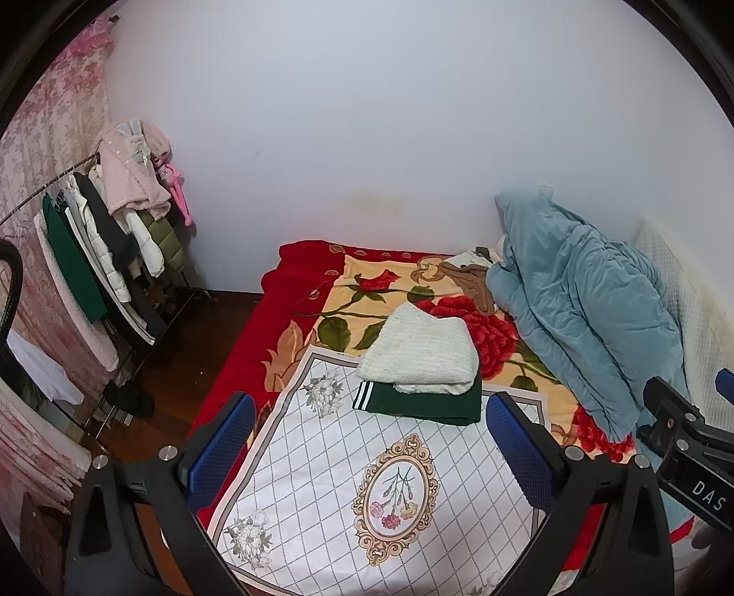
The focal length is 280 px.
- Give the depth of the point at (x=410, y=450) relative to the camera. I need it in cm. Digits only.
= 65.3
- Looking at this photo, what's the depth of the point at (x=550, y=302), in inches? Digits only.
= 33.0
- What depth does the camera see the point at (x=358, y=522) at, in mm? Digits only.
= 520
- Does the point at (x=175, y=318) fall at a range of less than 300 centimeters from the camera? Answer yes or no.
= Yes.
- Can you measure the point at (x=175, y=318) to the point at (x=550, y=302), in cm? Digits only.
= 212.5
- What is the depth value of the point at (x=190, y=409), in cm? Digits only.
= 115.9
